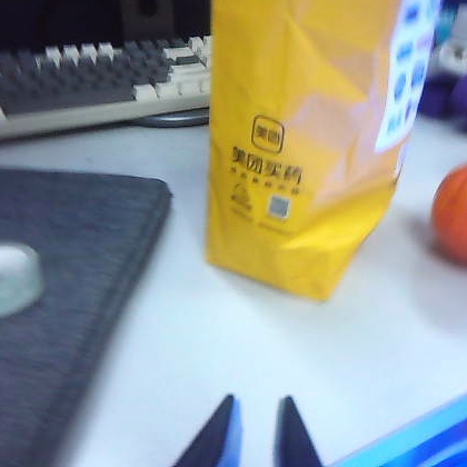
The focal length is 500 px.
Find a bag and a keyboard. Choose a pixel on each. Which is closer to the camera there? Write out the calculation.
Bag: pixel (325, 19), depth ≈ 24.2 cm
Keyboard: pixel (3, 95), depth ≈ 49.7 cm
Depths: 24.2 < 49.7
Answer: bag
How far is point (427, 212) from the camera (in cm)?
44.3
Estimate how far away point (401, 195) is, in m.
0.47
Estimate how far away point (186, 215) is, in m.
0.41
